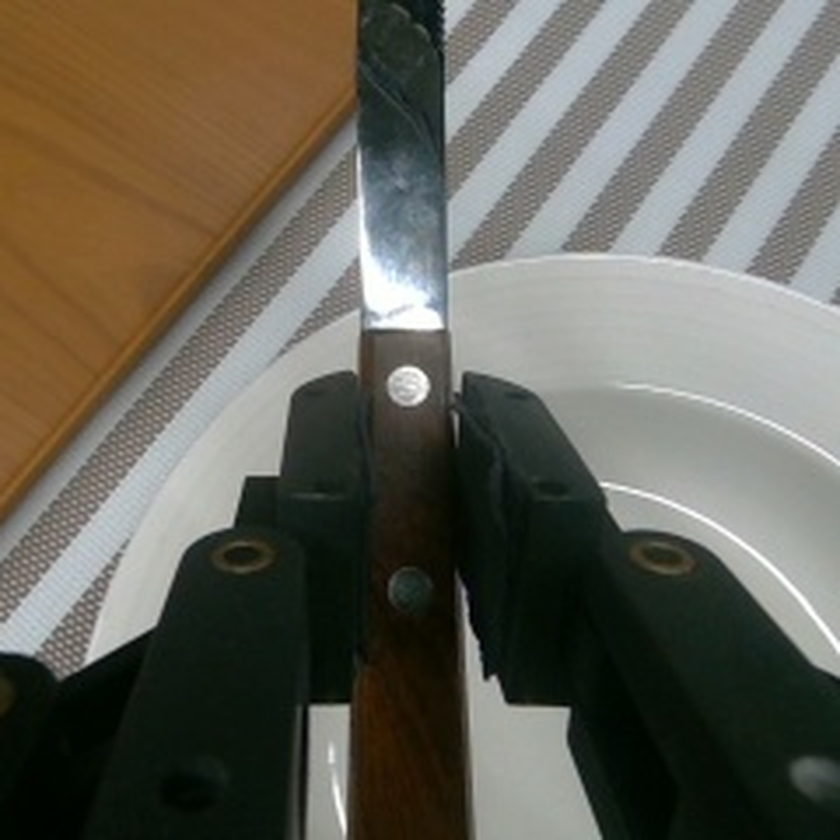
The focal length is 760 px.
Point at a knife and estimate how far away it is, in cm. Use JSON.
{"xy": [407, 726], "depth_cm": 9.1}
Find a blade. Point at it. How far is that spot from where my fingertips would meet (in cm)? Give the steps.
Where the fingertips would meet: pixel (408, 478), depth ≈ 11.2 cm
Blade: pixel (397, 61), depth ≈ 10.9 cm
Forward = object depth − fingertip depth = 10.9 − 11.2 = -0.3 cm
Right of the fingertips ≈ -0.2 cm
Down from the fingertips ≈ -6.0 cm
Straight-line distance = √(forward² + right² + down²) = √((-0.3)² + (-0.2)² + (-6.0)²) = 6.0 cm
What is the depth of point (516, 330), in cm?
17.1
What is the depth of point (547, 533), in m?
0.077
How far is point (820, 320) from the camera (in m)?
0.166
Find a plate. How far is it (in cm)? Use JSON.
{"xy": [778, 439], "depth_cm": 16.7}
